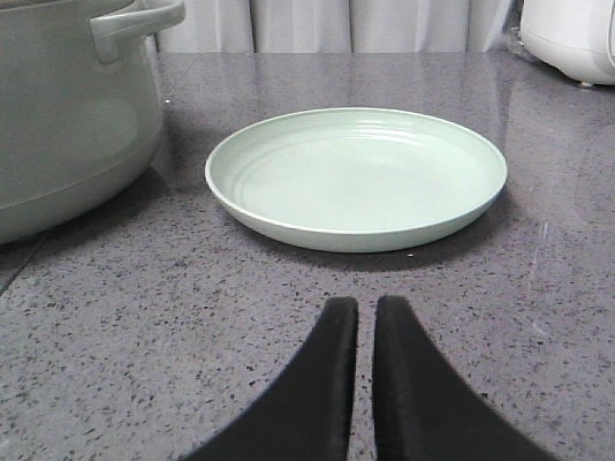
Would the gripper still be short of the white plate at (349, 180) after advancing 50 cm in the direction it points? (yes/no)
no

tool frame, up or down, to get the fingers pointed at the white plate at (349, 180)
down

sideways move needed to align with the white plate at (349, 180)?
left by 1.0 cm

